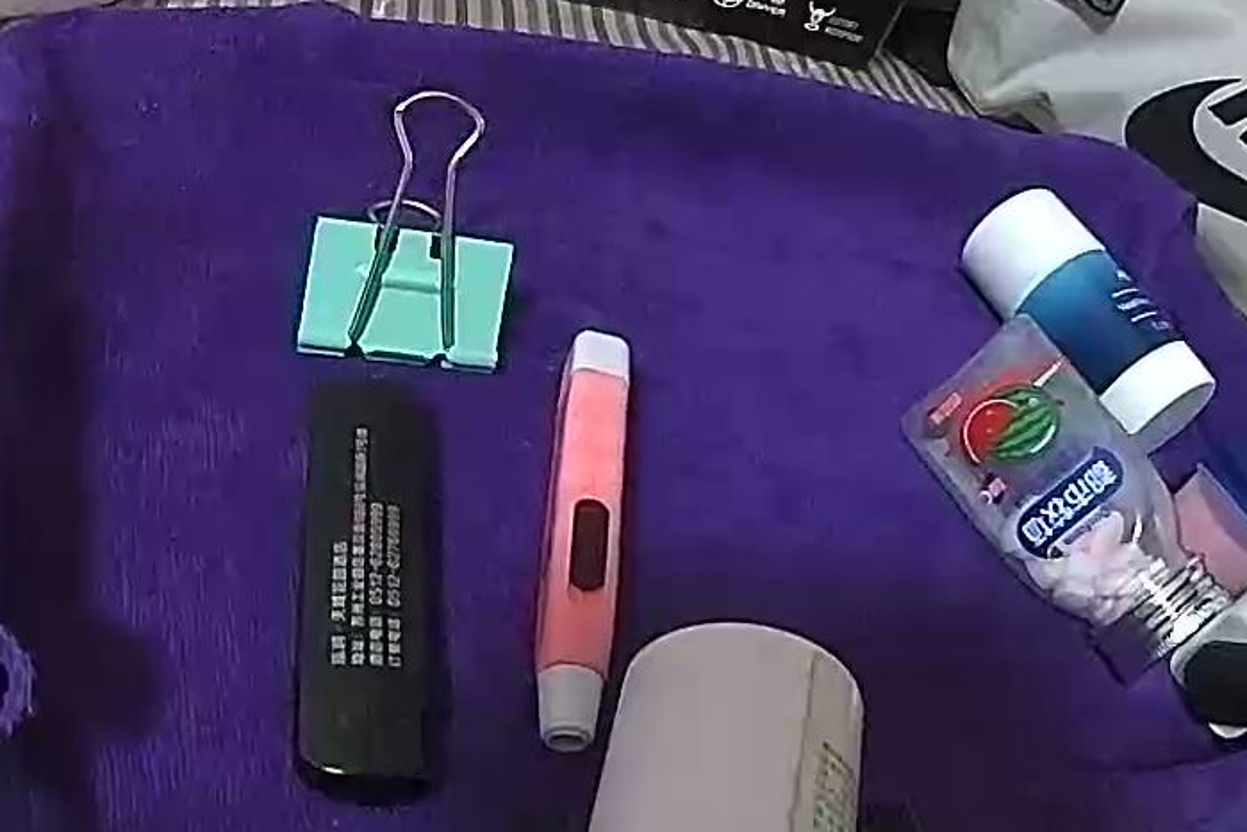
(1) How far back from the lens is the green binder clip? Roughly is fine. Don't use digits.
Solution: Twenty-one centimetres
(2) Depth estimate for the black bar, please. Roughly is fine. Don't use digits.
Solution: Seventeen centimetres
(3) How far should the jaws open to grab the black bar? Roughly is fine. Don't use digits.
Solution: Two centimetres
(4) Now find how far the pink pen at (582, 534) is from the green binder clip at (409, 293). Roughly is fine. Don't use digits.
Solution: Seven centimetres
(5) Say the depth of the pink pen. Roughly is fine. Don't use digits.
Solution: Nineteen centimetres
